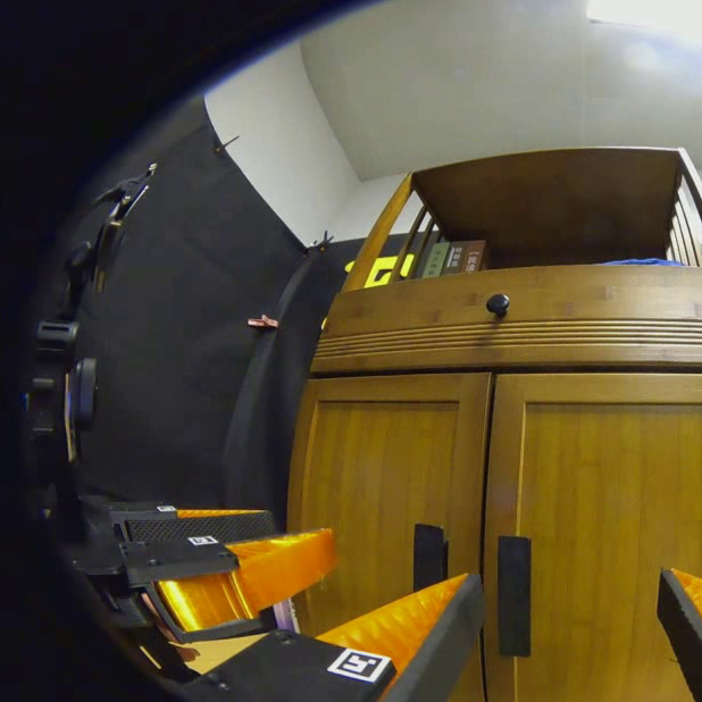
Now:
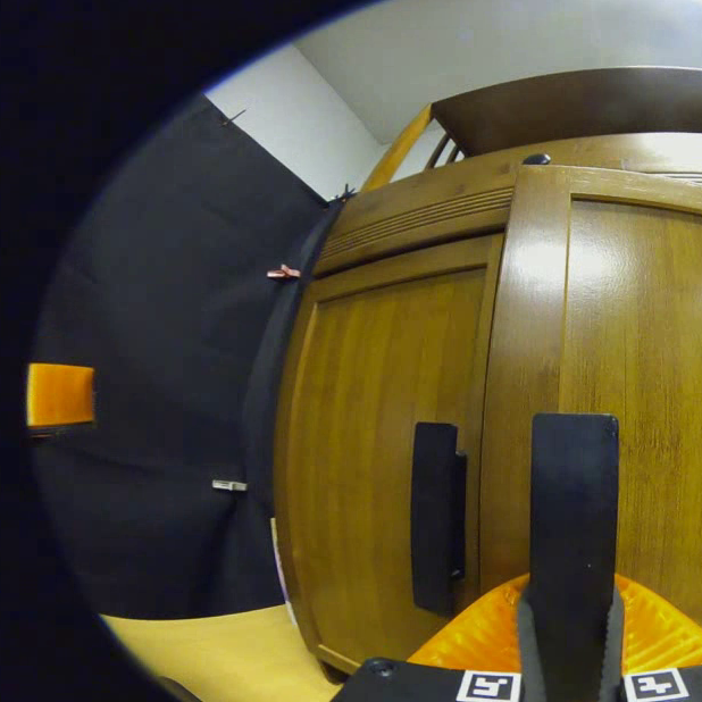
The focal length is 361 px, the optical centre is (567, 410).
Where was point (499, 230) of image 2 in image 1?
[468, 371]
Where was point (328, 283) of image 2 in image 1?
[326, 384]
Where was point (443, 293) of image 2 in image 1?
[425, 419]
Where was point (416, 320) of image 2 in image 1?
[405, 438]
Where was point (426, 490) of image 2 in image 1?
[423, 566]
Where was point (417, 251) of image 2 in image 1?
[402, 375]
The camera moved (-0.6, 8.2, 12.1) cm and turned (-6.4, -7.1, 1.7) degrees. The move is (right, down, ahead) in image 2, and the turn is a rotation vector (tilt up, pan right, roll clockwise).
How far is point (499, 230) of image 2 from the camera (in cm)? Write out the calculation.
Same point in image 1: (468, 371)
Lens distortion: too large to triangulate
Depth by eye ≈ 27.6 cm
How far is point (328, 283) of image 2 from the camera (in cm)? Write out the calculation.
Same point in image 1: (326, 384)
Lens distortion: too large to triangulate
Depth by eye ≈ 31.1 cm
